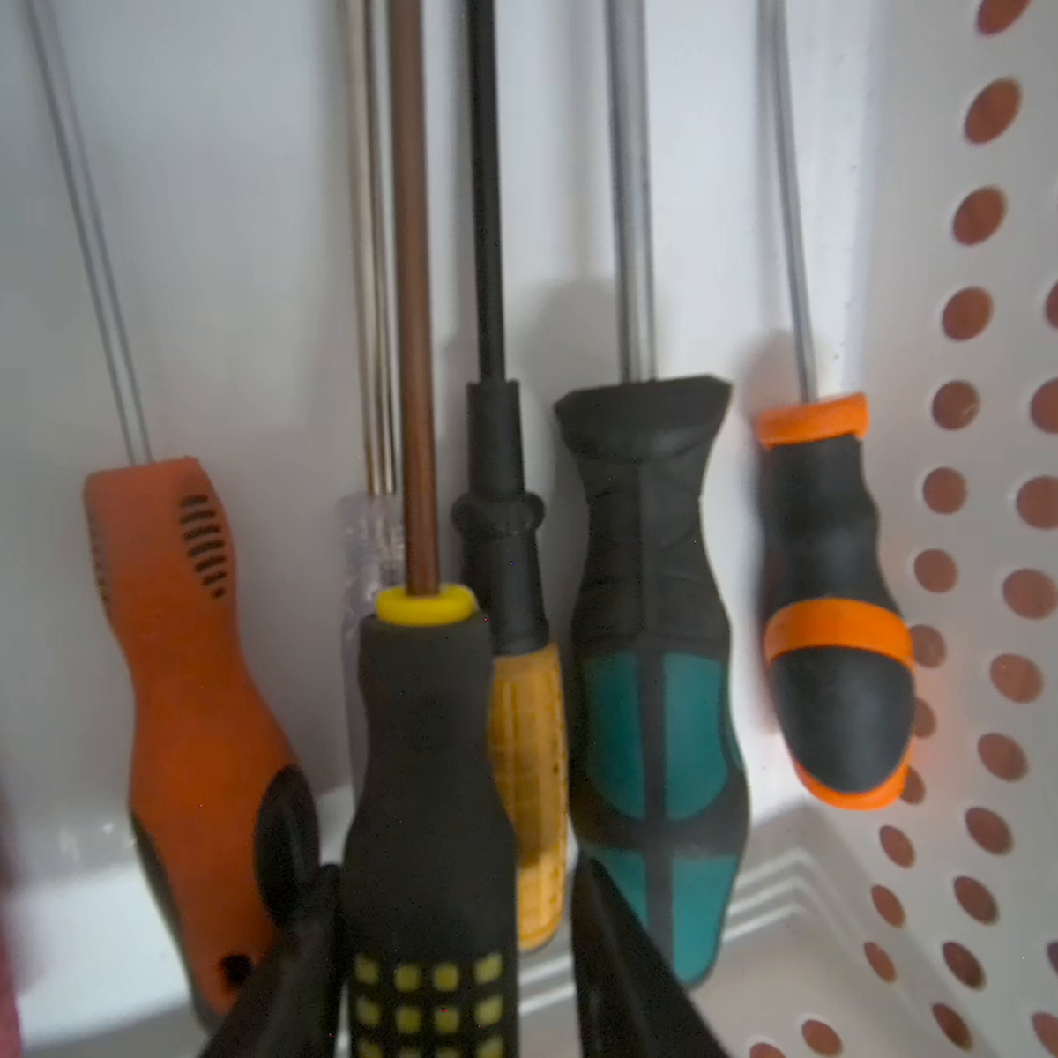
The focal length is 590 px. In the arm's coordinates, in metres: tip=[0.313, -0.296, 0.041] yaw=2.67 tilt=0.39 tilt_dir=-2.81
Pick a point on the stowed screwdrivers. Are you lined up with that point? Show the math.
Stowed screwdrivers: pixel (651, 696)
Where the gripper would land: (459, 889)
Gap right in the image ~ 0.031 m
Gap up in the image ~ 0.028 m
Image right, in the arm's axes = (cos(yaw), sin(yaw)) = (cos(2.67), sin(2.67)) = (-0.891, 0.454)
Image up, in the arm's axes = (-sin(yaw), cos(yaw)) = (-0.454, -0.891)
Move = gap right * image right + gap up * image up = 0.031 * (-0.891, 0.454) + 0.028 * (-0.454, -0.891) = (-0.040, -0.011) m
Target = tip + move = (0.313, -0.296) + (-0.040, -0.011) = (0.273, -0.307) m
Distance to move = sqrt((-0.040)**2 + (-0.011)**2) = 0.041 m
Lined up (within 0.02 m)? 0.041 >= 0.02, so no
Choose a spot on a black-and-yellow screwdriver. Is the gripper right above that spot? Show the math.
Black-and-yellow screwdriver: pixel (428, 825)
Where the gripper would land: (459, 889)
Gap right in the image ~ -0.008 m
Gap up in the image ~ 0.020 m
Image right, in the arm's axes = (cos(yaw), sin(yaw)) = (cos(2.67), sin(2.67)) = (-0.891, 0.454)
Image up, in the arm's axes = (-sin(yaw), cos(yaw)) = (-0.454, -0.891)
Move = gap right * image right + gap up * image up = -0.008 * (-0.891, 0.454) + 0.020 * (-0.454, -0.891) = (-0.002, -0.021) m
Target = tip + move = (0.313, -0.296) + (-0.002, -0.021) = (0.311, -0.317) m
Distance to move = sqrt((-0.002)**2 + (-0.021)**2) = 0.021 m
Lined up (within 0.02 m)? 0.021 >= 0.02, so no
